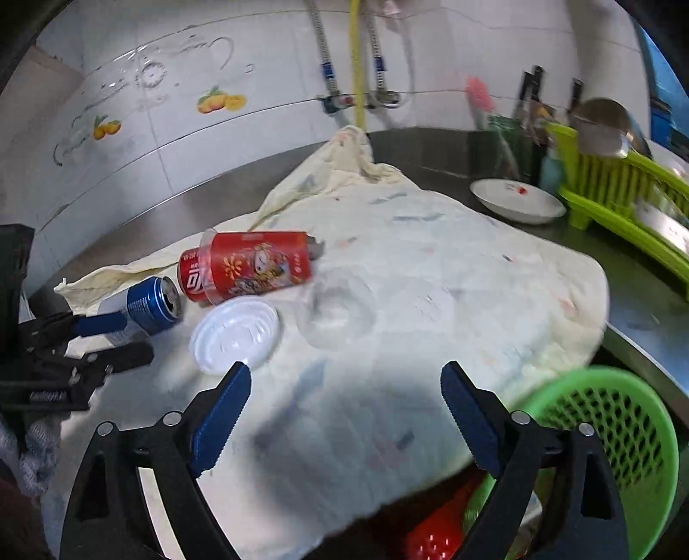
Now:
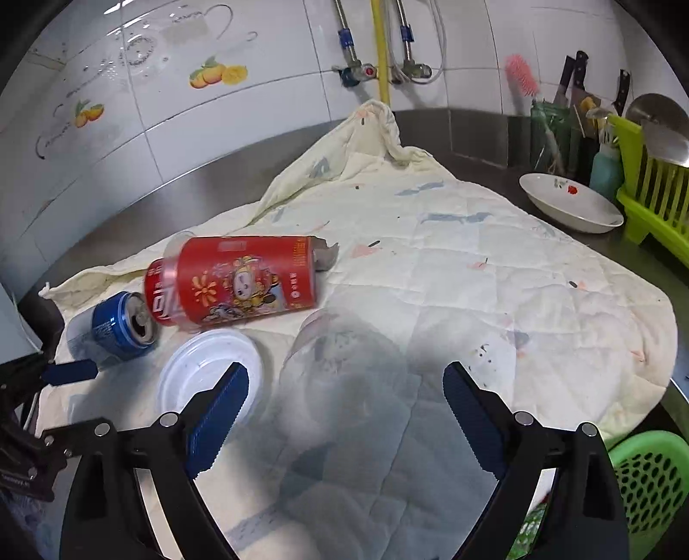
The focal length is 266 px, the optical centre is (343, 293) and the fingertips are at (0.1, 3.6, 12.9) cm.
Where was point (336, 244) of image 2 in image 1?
[322, 241]
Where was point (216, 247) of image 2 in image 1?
[240, 237]
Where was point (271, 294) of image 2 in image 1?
[281, 269]
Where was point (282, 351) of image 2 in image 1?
[288, 311]
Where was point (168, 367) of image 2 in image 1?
[197, 331]
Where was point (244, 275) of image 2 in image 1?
[262, 255]
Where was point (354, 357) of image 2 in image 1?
[339, 309]
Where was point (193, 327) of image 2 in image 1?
[217, 300]
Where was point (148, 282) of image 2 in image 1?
[183, 265]
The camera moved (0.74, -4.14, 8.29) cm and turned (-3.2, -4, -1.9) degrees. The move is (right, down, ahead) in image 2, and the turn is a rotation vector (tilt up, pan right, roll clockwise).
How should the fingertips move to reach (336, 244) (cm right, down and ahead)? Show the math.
In image 1: (322, 241)
Lens distortion: small
With the camera's turn undone = (322, 241) rotated by (3.2, 4, 1.9) degrees = (342, 225)
Disparity in y = 225 − 244 = -19 px
Pixels from centre = 225 − 293 = -68 px
Depth = (focal length × move down − pixels from centre × move ahead) / disparity = (266 × (-4.14) − (-68) × 8.29) / (-19) = (-1101.24 − (-563.72)) / (-19) = -537.52 / (-19) = 28.3 cm
Right of the camera = (x − centre x) × depth / focal length = (336 − 343) × 28.3 / 266 = -0.7 cm
Down from the camera = (y − centre y) × depth / focal length = (244 − 293) × 28.3 / 266 = -5.2 cm
Offset = (right, down, depth) − fingertips = (-0.7, -5.2, 28.3) − (0.1, 3.6, 12.9) = (-0.8, -8.8, 15.4) cm
Between the fingers? no
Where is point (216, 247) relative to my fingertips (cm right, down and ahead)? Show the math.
In image 1: (240, 237)
Lens distortion: small
With the camera's turn undone = (240, 237) rotated by (3.2, 4, 1.9) degrees = (262, 220)
Disparity in x = 262 − 216 = 46 px
Pixels from centre = 262 − 343 = -81 px
Depth = (focal length × move right − pixels from centre × move ahead) / disparity = (266 × 0.74 − (-81) × 8.29) / 46 = (196.84 − (-671.49)) / 46 = 868.33 / 46 = 18.9 cm
Right of the camera ≈ -9.9 cm
Down from the camera ≈ -3.6 cm
Offset = (right, down, depth) − fingertips = (-9.9, -3.6, 18.9) − (0.1, 3.6, 12.9) = (-10.0, -7.2, 6.0) cm
Between the fingers? no
